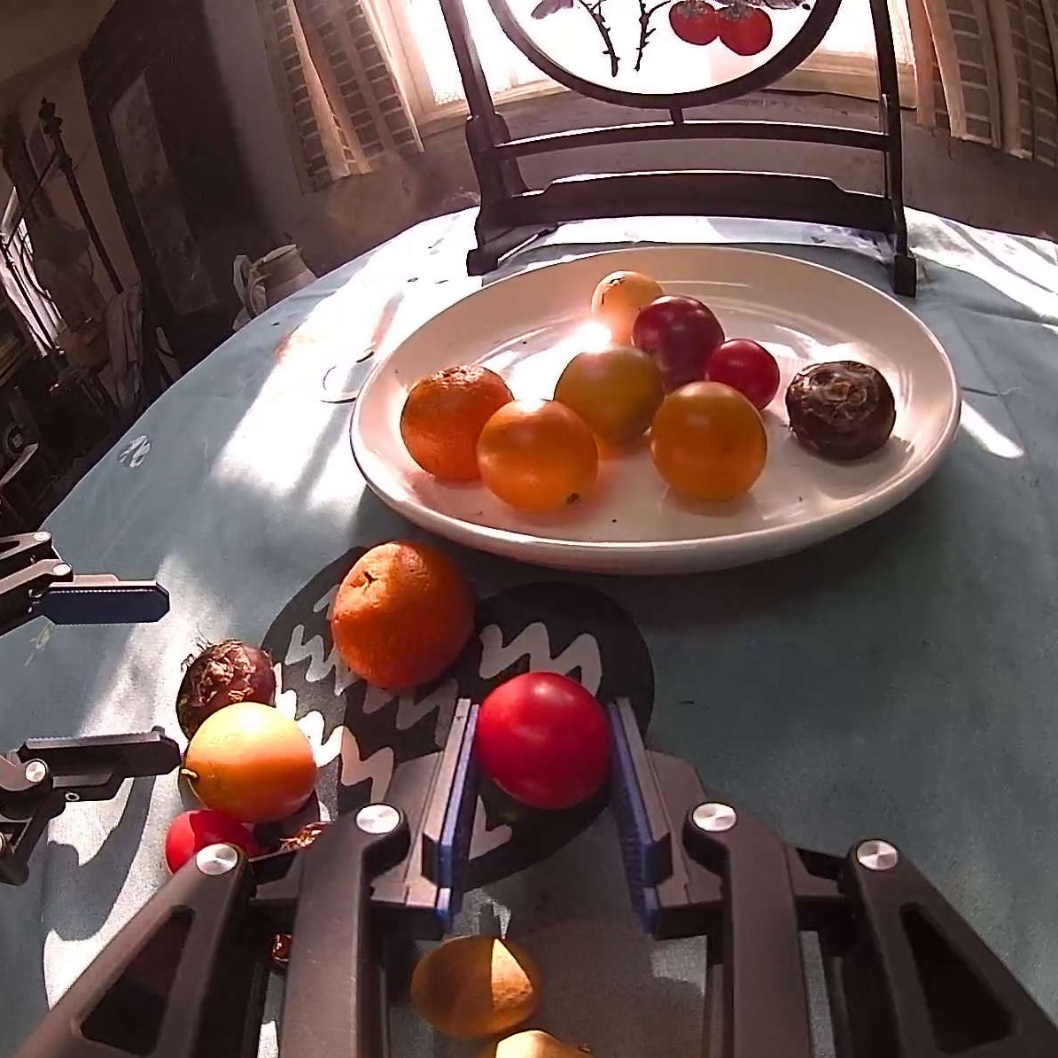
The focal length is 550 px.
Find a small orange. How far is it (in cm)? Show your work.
Location: (448, 406)
Opposite edges: (428, 473), (472, 365)
Size in the image = sqrt((472 - 428)^2 + (473 - 365)^2) = 117 px
True size: about 4.3 cm
Distance from the camera = focal length * true size / size in the image = 550 * 4.3 / 117 = 20.2 cm
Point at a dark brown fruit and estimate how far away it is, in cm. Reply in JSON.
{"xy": [843, 401], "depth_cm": 16.5}
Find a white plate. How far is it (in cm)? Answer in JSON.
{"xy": [522, 325], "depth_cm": 28.9}
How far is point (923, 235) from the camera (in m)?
0.347
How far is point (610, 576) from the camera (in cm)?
17.3
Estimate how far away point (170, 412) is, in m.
0.370
